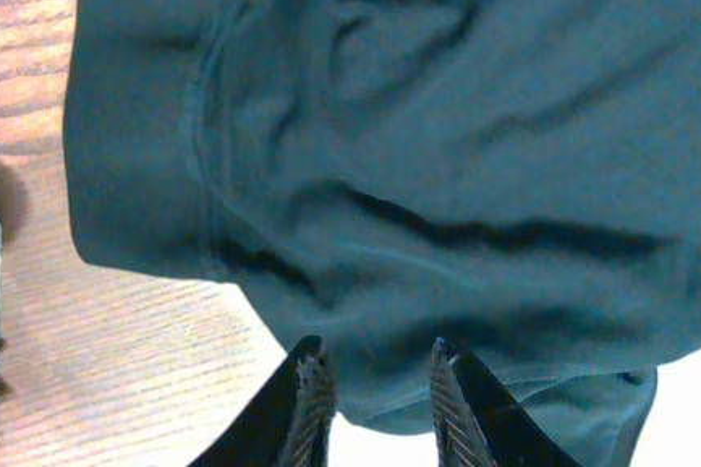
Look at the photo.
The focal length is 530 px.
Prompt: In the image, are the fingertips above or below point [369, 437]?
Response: In the image, the fingertips are above point [369, 437].

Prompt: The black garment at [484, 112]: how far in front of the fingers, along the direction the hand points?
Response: 18.7 centimetres or so.

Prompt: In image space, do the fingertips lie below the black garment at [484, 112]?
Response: Yes.

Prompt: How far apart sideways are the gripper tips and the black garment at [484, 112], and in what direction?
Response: 5.3 centimetres right, more or less.

